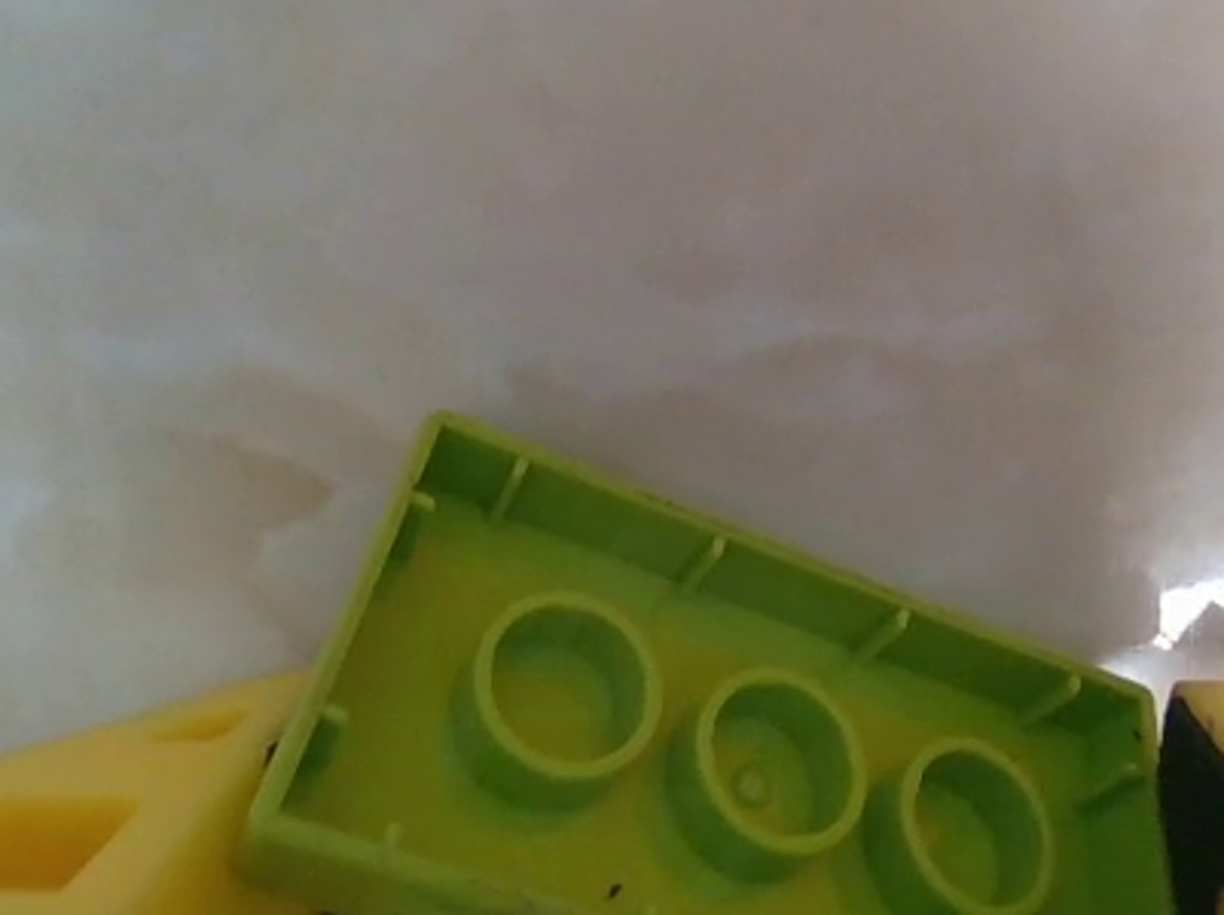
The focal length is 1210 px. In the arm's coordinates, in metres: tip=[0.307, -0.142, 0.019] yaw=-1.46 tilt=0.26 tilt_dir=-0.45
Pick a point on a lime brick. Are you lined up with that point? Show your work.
Lime brick: pixel (718, 727)
Spot straight below the gripper: (765, 734)
Offset right in the image: about -0.005 m
Offset up in the image: about 0.009 m
Image right, in the arm's axes = (cos(yaw), sin(yaw)) = (cos(-1.46), sin(-1.46)) = (0.111, -0.994)
Image up, in the arm's axes = (-sin(yaw), cos(yaw)) = (0.994, 0.111)
Move = offset right * image right + offset up * image up = -0.005 * (0.111, -0.994) + 0.009 * (0.994, 0.111) = (0.008, 0.006) m
New position = tip + move = (0.307, -0.142) + (0.008, 0.006) = (0.315, -0.136) m
Distance to move = sqrt(0.008^2 + 0.006^2) = 0.010 m
Lined up (within 0.02 m)? 0.010 < 0.02, so yes
